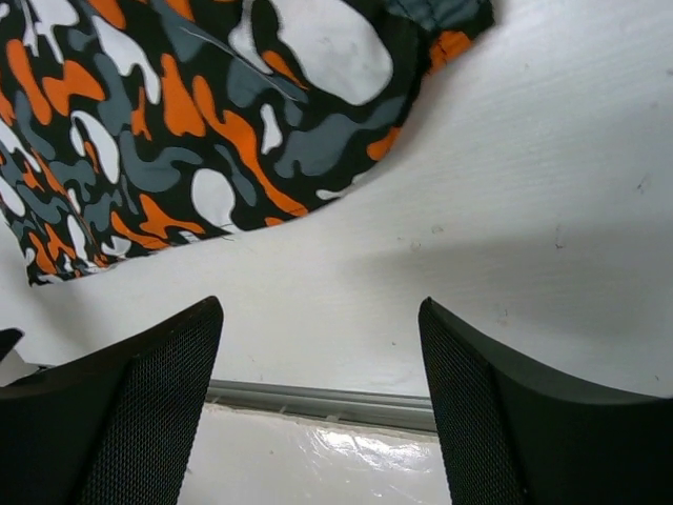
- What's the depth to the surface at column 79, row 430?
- Maybe 6.6 cm.
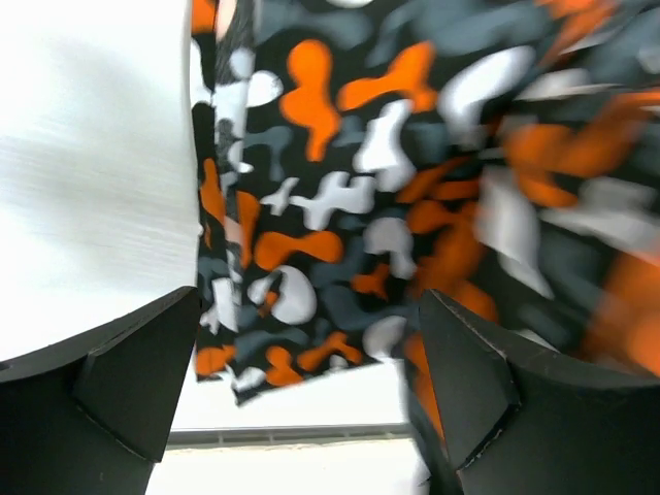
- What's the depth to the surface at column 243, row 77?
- Maybe 17.7 cm.
